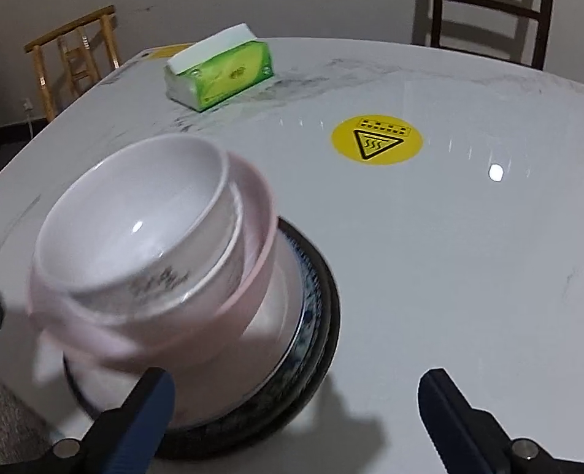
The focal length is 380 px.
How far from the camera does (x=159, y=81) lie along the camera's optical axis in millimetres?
604

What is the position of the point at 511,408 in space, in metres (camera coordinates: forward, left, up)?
(0.193, -0.141, -0.107)

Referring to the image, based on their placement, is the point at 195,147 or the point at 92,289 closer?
the point at 92,289

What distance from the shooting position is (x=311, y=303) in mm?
240

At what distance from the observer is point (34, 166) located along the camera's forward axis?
49.3 cm

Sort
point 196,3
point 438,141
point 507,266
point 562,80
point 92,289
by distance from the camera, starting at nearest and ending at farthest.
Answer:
point 92,289 → point 507,266 → point 438,141 → point 562,80 → point 196,3

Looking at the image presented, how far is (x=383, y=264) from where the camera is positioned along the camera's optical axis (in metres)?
0.282

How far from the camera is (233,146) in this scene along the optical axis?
1.372 feet

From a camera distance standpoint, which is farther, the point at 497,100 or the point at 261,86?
the point at 261,86

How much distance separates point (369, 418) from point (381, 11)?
46.68 inches

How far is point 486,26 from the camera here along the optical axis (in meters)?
0.934

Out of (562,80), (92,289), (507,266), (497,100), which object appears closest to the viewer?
(92,289)

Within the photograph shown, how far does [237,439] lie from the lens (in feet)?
0.599

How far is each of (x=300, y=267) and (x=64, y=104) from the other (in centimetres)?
194.2

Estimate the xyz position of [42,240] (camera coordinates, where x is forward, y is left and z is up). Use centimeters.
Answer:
(17.5, 13.8, 0.1)

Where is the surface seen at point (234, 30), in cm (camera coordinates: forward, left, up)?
(48.4, 8.3, 30.0)

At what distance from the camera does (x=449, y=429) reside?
0.270ft

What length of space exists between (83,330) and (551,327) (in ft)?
0.991

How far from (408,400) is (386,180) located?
8.16 inches

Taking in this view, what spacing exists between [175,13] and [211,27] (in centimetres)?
16.0

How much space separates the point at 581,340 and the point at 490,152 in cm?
22.6

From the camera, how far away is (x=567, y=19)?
78.4 cm

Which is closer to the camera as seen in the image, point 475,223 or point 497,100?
point 475,223
